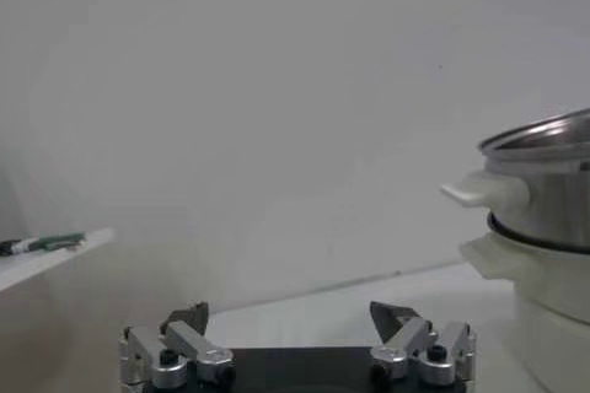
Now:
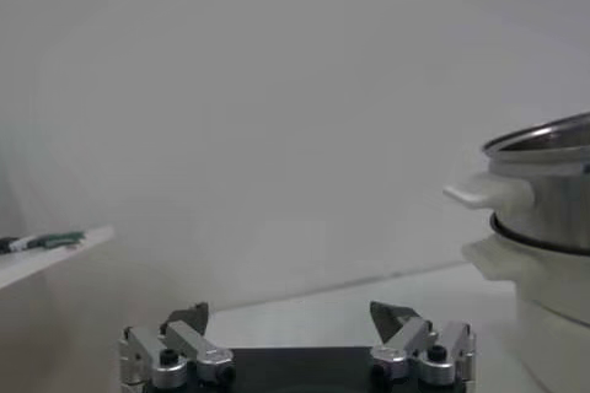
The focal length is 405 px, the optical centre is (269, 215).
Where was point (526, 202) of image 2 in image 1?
[522, 199]
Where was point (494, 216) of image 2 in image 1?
[491, 215]
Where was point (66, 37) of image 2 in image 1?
[66, 40]
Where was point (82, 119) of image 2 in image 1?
[83, 122]
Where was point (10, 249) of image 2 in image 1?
[12, 252]
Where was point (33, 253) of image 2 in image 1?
[35, 255]
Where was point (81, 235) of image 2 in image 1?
[82, 237]
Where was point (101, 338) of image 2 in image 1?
[103, 339]
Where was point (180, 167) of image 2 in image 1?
[180, 168]
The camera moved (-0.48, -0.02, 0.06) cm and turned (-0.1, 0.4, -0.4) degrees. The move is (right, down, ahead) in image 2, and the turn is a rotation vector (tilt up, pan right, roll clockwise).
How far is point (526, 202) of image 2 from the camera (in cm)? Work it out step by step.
Match in image 1: (522, 199)
Lens distortion: small
With the camera's turn undone = (522, 199) rotated by (0.1, -0.4, 0.4) degrees = (518, 200)
Disparity in x = 518 - 526 = -8 px, too small to triangulate
Depth ≈ 29.1 cm
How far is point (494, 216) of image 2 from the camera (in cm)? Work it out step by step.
Match in image 1: (491, 215)
Lens distortion: small
With the camera's turn undone = (491, 215) rotated by (0.1, -0.4, 0.4) degrees = (487, 216)
Disparity in x = 487 - 494 = -7 px, too small to triangulate
Depth ≈ 36.9 cm
